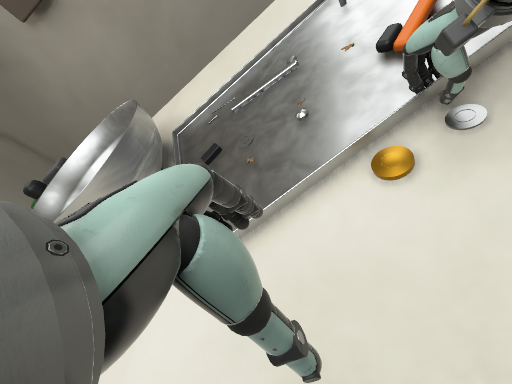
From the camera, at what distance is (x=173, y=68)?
2136mm

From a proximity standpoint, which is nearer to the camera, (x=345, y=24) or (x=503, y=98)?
(x=503, y=98)

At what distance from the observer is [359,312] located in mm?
289

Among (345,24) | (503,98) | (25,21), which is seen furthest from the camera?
(25,21)

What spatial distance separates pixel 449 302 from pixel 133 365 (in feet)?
1.68

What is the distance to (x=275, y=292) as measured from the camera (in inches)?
14.31

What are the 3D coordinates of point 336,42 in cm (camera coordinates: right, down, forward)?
(20.3, -37.7, 61.4)

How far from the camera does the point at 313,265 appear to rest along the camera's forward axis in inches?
13.83

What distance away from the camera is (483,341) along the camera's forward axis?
221 millimetres

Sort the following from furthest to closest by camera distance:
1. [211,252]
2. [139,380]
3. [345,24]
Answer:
[345,24] → [139,380] → [211,252]

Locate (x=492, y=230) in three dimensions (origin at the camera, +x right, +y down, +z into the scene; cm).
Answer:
(25.0, 4.1, 25.8)

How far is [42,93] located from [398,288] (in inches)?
106.53

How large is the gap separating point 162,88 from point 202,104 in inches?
63.70

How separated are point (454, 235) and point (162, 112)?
4.089 feet

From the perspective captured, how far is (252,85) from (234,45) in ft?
1.58

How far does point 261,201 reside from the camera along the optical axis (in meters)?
0.47

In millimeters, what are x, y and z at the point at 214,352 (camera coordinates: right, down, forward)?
(-63, 243, 370)

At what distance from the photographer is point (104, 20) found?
1.81 m

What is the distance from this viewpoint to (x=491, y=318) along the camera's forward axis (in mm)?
226

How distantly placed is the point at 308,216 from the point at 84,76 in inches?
94.01

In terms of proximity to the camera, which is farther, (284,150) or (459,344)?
(284,150)

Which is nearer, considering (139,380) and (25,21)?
(139,380)

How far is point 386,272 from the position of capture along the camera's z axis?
29.4 cm
